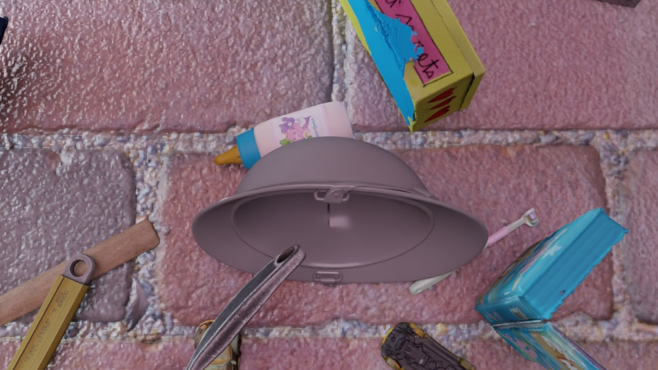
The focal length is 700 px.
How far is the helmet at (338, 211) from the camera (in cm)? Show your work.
Opposite edges: (190, 229), (487, 229)
Real size ≈ 28.5 cm
Size in the image = 487 - 190 = 297 px
Depth = focal length · real size / size in the image = 700 · 28.5 / 297 = 67.2 cm
